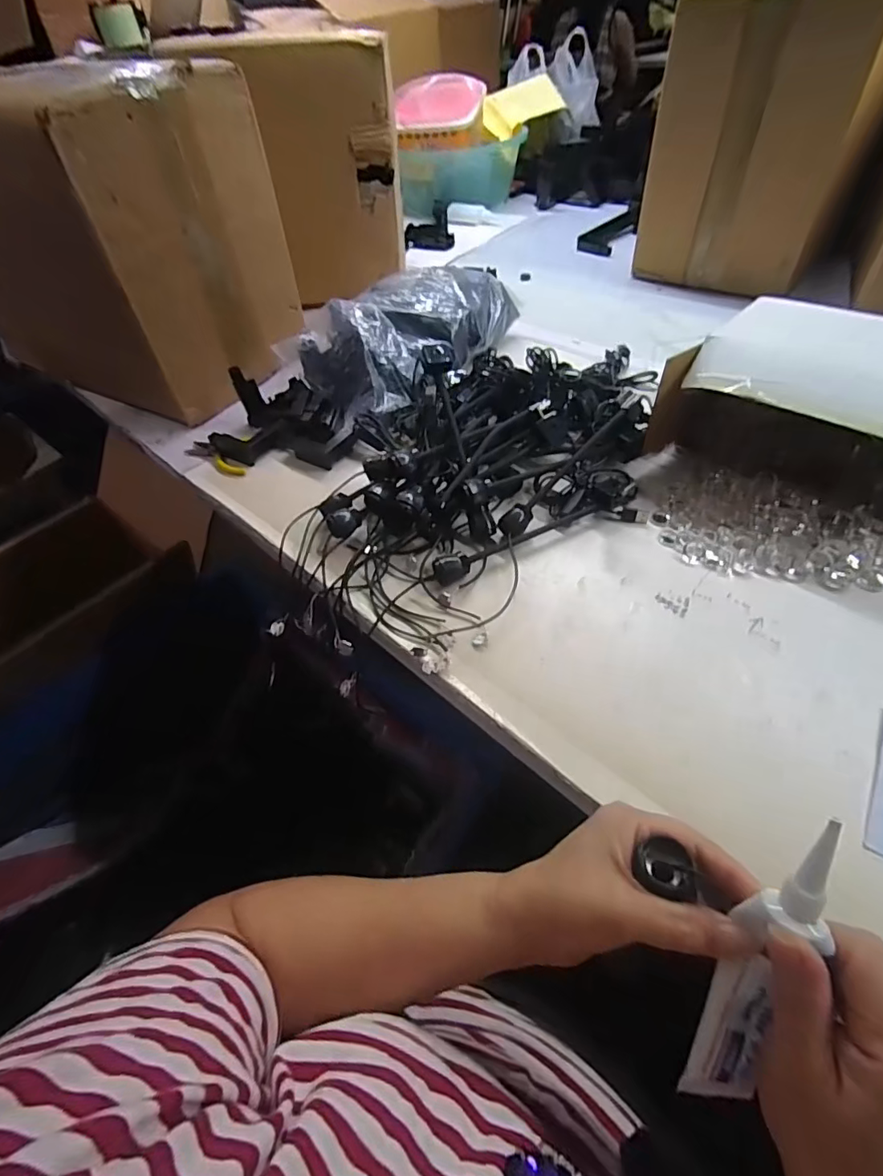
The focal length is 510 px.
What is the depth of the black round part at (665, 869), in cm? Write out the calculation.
Opposite edges: (631, 870), (695, 870)
True span: about 3.1 cm
Span in pixels = 695 - 631 = 64 px
Depth = focal length * true span / span in pixels = 510 * 3.1 / 64 = 24.7 cm
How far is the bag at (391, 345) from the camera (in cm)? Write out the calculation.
Opposite edges: (313, 390), (494, 274)
True span: about 32.0 cm
Span in pixels = sqrt((494 - 313)^2 + (390 - 274)^2) = 215 px
Depth = focal length * true span / span in pixels = 510 * 32.0 / 215 = 75.9 cm
